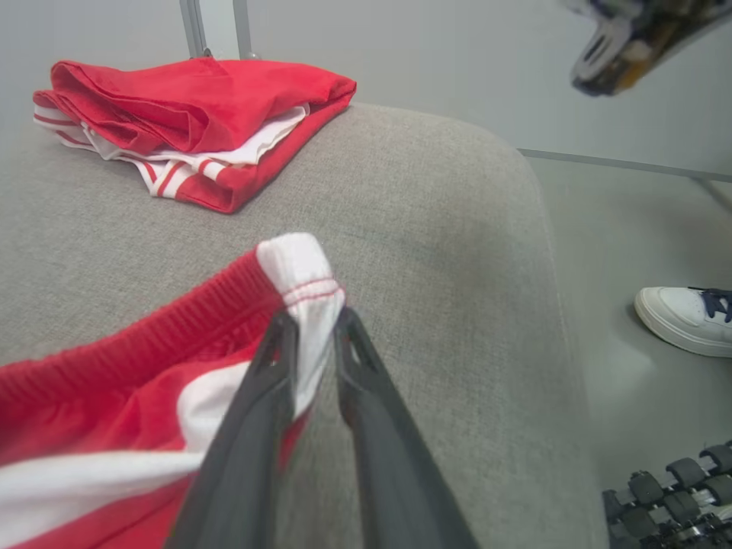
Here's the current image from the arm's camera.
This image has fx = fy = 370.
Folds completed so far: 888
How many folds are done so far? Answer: 888 folds
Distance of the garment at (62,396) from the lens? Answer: 0.111m
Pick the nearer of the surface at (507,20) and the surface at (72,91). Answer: The surface at (72,91)
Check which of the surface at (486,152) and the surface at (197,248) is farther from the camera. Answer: The surface at (486,152)
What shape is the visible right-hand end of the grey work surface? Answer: It has a rounded, curved edge.
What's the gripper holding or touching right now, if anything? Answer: Red and white cloth, by its white edge
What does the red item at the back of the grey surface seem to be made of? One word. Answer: Fabric
